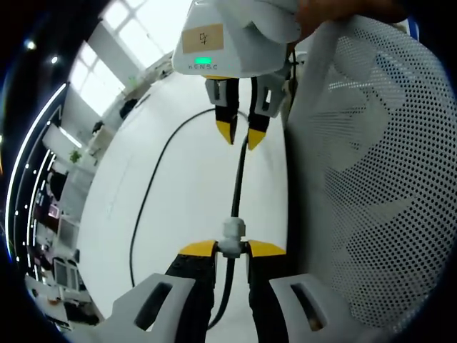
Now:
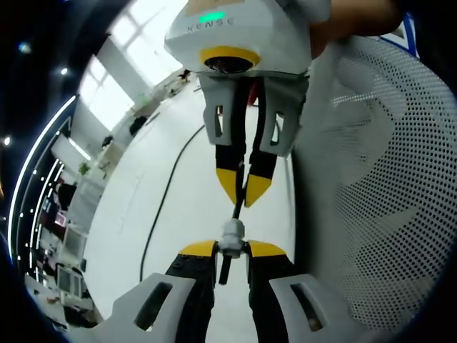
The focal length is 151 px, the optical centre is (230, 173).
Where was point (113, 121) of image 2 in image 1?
[104, 106]
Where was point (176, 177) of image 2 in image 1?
[165, 159]
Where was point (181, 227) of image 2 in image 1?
[168, 211]
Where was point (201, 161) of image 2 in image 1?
[190, 142]
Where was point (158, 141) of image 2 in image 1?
[147, 124]
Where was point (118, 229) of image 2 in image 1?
[107, 216]
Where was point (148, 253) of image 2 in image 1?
[137, 239]
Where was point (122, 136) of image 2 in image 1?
[112, 121]
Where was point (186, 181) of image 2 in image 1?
[174, 163]
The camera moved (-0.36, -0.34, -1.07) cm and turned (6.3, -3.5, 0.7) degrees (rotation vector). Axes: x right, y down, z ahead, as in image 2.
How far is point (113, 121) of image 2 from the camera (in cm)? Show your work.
Same point in image 1: (104, 106)
Lens distortion: too large to triangulate
Depth ≈ 263.5 cm
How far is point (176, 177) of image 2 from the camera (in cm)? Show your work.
Same point in image 1: (165, 159)
Lens distortion: too large to triangulate
Depth ≈ 42.1 cm
